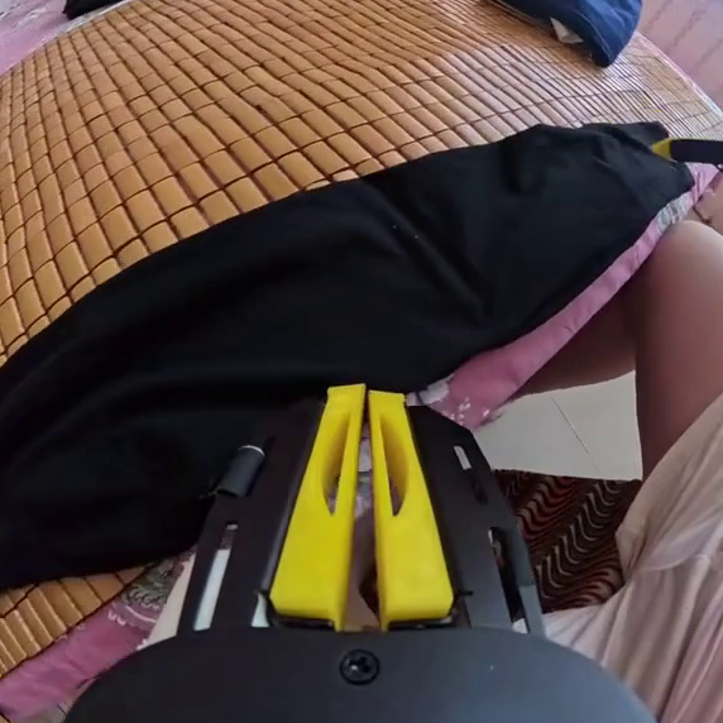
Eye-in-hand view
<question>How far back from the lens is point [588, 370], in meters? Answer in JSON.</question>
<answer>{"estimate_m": 0.539}</answer>
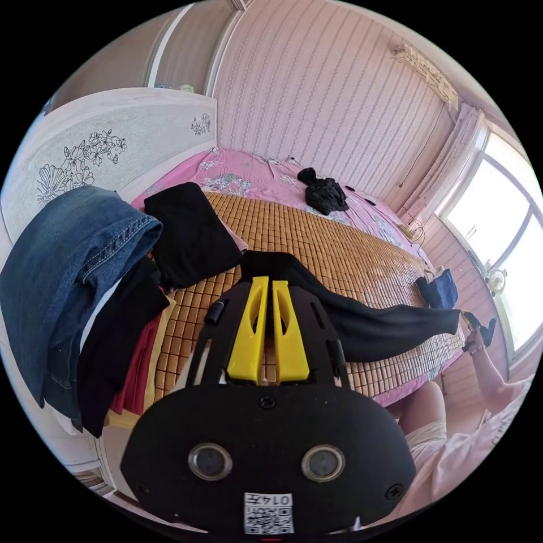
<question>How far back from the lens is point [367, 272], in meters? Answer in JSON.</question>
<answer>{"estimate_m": 0.706}</answer>
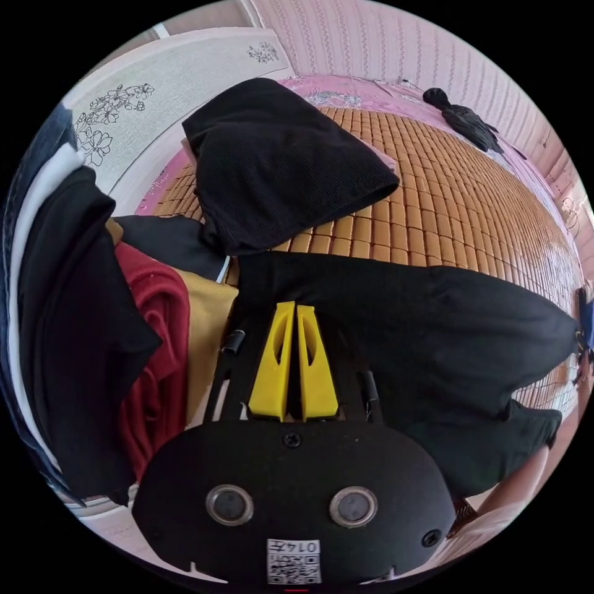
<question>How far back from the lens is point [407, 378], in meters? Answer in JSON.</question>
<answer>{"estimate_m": 0.158}</answer>
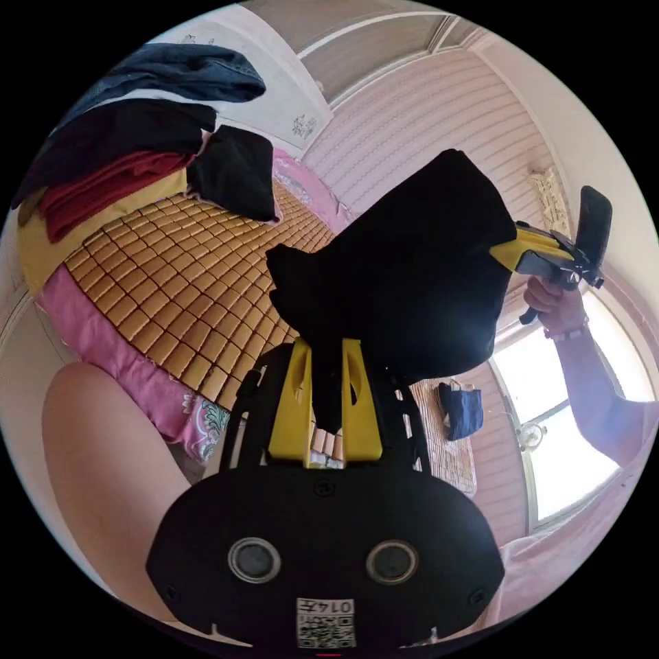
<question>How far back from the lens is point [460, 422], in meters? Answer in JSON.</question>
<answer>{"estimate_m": 0.755}</answer>
